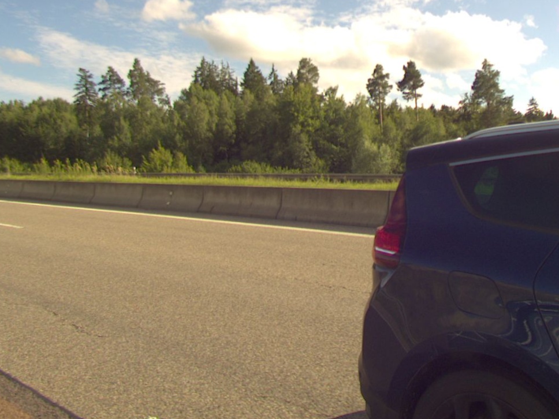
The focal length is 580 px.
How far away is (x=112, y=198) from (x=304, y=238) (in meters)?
12.4

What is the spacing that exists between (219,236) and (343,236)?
254cm

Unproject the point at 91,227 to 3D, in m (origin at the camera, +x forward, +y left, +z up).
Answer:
(14.52, 4.47, -0.40)

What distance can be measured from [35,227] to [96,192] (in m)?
7.55

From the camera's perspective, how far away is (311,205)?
47.0 feet

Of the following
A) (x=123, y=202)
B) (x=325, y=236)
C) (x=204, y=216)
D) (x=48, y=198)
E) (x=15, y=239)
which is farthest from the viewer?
(x=48, y=198)

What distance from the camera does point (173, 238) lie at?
471 inches

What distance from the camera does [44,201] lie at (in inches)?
1017

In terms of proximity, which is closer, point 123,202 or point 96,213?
point 96,213

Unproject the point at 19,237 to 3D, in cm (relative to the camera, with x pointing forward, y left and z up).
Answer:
(1304, 546, -55)

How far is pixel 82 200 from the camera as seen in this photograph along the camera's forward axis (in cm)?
2343

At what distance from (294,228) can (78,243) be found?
4437 mm

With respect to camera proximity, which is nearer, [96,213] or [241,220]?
[241,220]

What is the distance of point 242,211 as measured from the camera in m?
16.2

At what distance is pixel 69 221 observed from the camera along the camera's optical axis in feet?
53.1

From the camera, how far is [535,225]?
6.17 ft

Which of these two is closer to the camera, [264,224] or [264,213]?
[264,224]

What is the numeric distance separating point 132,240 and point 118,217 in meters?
5.80

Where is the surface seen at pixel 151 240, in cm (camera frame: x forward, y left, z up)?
(1163, 245, -57)

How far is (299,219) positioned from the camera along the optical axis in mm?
14422

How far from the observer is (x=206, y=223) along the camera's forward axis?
1494 centimetres

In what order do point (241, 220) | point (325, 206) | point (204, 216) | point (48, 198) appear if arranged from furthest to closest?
point (48, 198)
point (204, 216)
point (241, 220)
point (325, 206)

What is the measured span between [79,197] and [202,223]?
10600 millimetres
